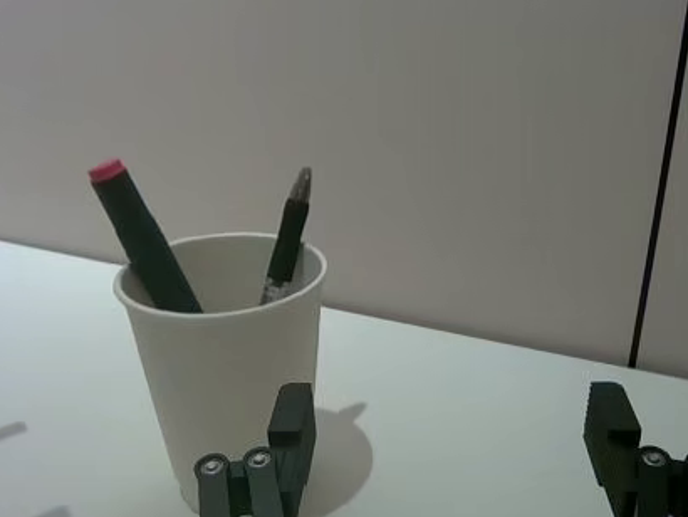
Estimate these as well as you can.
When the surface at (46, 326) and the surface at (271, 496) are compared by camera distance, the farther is the surface at (46, 326).
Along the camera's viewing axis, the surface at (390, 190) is 450 millimeters out.
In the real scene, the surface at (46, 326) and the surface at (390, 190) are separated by 263 millimeters, point to point.
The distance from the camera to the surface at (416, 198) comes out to 443 millimeters.
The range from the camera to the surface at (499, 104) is 395 millimeters.
